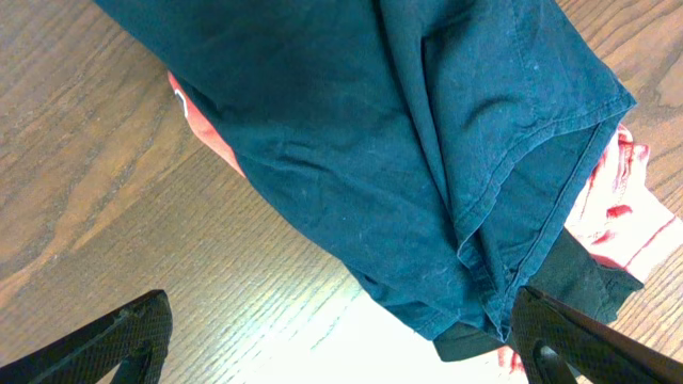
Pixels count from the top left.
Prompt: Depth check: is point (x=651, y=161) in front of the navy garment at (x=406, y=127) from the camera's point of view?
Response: no

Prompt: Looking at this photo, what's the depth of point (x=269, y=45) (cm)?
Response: 22.2 centimeters

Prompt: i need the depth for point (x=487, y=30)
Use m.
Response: 0.227 meters

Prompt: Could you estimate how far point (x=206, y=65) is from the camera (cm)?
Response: 21.9 centimeters

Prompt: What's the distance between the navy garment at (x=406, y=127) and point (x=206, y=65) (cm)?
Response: 13.4 centimeters

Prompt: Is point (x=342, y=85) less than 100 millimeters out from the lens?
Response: no

